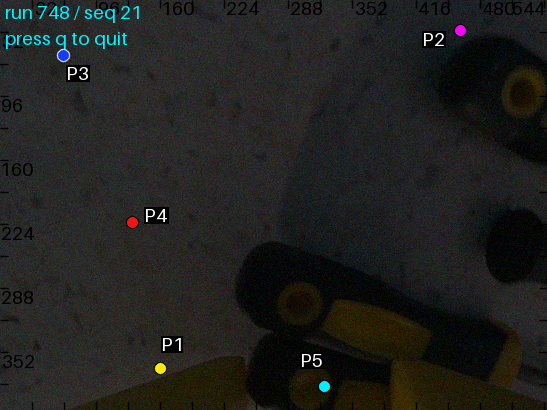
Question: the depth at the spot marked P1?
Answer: 4.1 in.

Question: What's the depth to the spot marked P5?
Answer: 3.3 in.

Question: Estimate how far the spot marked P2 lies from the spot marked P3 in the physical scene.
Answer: 3.0 in.

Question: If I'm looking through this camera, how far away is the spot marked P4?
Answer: 3.8 in.

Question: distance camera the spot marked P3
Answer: 3.6 in.

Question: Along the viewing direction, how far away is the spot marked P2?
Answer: 3.6 in.

